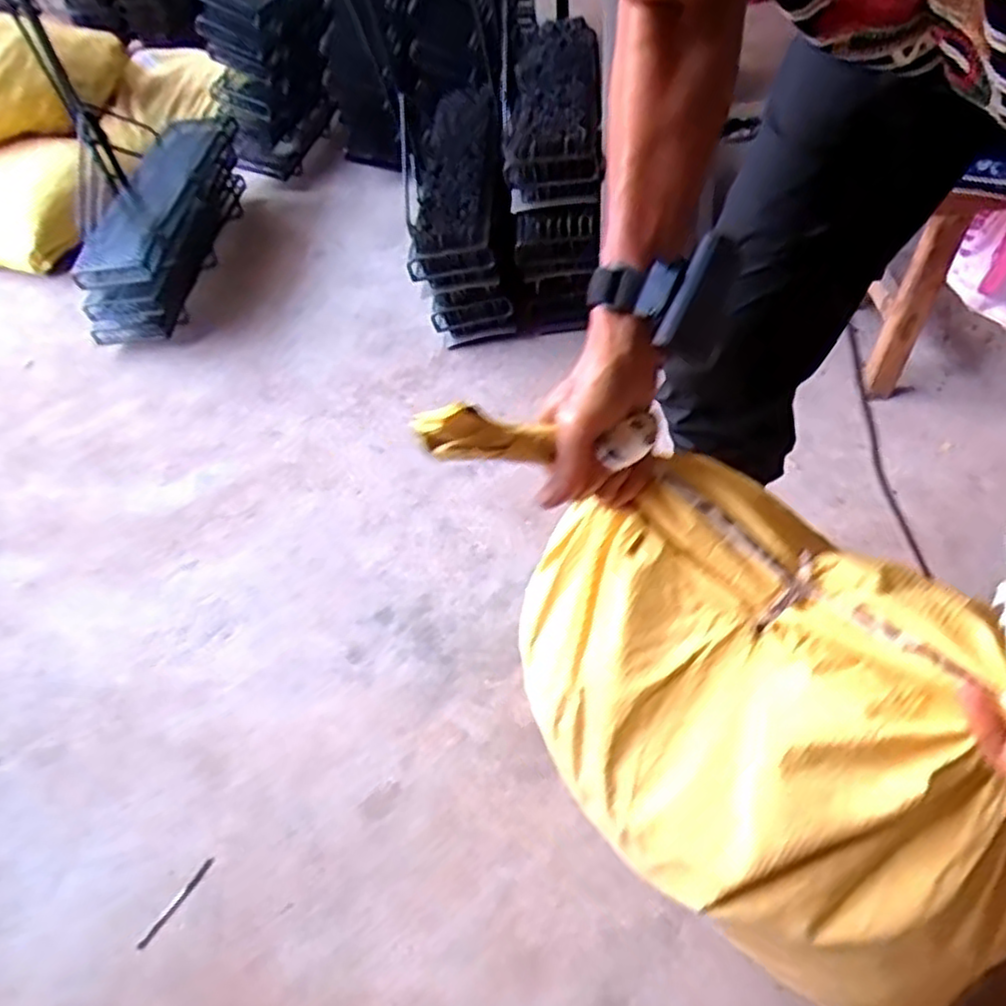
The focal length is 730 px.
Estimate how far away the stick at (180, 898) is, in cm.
78.3
